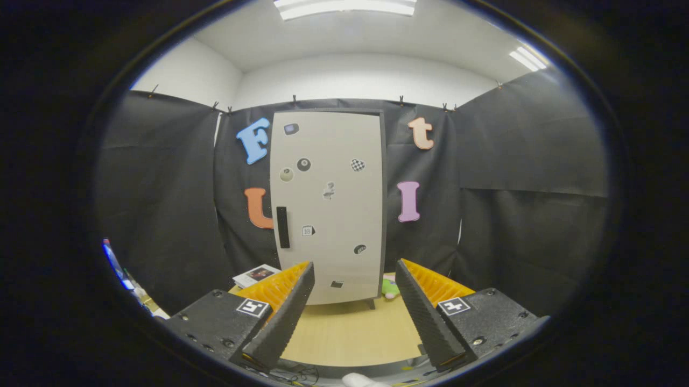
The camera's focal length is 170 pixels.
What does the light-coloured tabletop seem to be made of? Wood or wood-effect board
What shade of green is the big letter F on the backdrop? It's blue, not green.
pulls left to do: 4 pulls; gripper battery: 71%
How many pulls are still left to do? There are 4 pulls left to do.
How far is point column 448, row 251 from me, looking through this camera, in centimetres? about 113.6 centimetres
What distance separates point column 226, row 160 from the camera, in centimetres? about 101.2 centimetres
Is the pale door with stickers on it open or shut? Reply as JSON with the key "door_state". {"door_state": "shut"}
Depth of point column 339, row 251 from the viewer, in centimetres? about 57.0 centimetres
